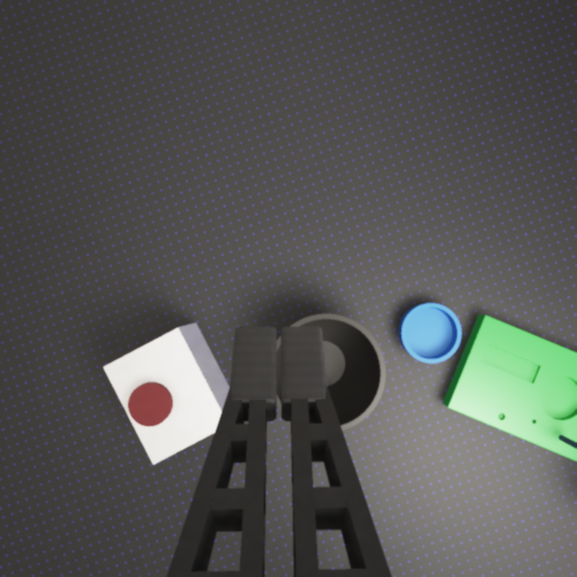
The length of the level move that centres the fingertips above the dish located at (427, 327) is 6.1 inches.
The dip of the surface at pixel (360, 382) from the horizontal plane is 58°.
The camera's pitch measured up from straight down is 1°.
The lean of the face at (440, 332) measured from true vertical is 90°.
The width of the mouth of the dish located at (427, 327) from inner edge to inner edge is 2.2 inches.
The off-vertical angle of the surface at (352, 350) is 39°.
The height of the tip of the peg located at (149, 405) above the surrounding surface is 0.3 inches.
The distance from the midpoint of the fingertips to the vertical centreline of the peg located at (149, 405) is 6.2 inches.
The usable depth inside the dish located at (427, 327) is 0.5 inches.
